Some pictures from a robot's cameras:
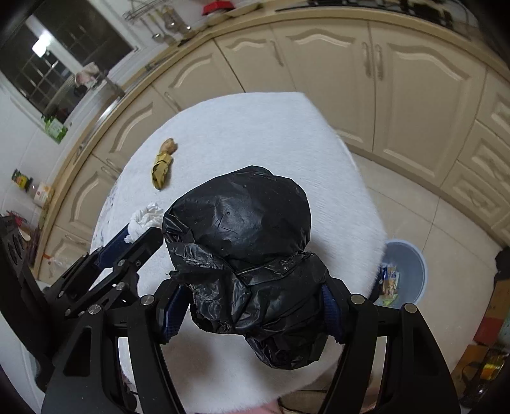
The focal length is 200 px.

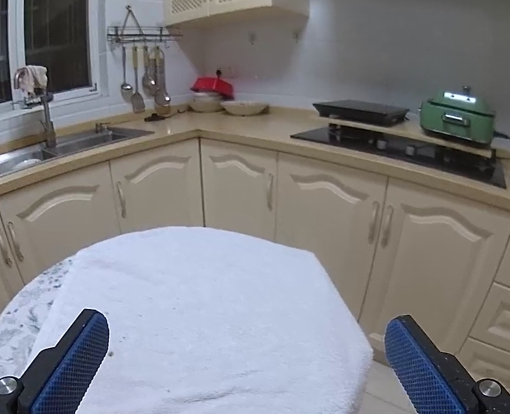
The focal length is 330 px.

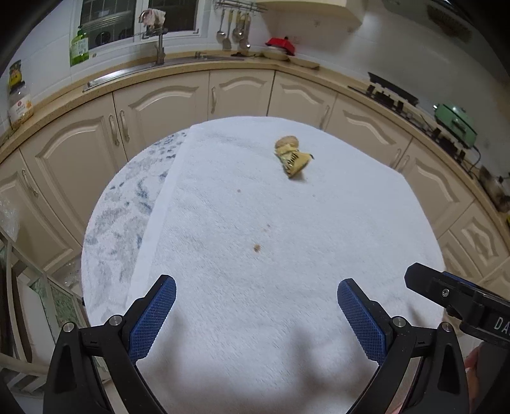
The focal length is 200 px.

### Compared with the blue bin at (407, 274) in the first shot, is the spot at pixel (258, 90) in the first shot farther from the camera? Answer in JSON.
{"value": true}

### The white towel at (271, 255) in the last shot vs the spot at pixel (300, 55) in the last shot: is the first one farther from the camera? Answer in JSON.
{"value": false}

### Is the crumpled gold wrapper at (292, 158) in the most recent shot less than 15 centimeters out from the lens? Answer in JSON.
{"value": false}

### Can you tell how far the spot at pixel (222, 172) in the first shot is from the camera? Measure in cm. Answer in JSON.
{"value_cm": 24.9}

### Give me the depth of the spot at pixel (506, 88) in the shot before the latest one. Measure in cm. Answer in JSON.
{"value_cm": 105.9}

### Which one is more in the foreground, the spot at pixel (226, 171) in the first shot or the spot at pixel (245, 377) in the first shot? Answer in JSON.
{"value": "spot at pixel (245, 377) in the first shot"}

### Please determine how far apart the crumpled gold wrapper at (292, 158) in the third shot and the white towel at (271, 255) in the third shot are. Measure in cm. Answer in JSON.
{"value_cm": 17.6}

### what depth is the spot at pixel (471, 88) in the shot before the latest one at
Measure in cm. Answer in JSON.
{"value_cm": 116.8}

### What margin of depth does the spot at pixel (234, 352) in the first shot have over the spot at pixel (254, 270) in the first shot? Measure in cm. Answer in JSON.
{"value_cm": 6.8}

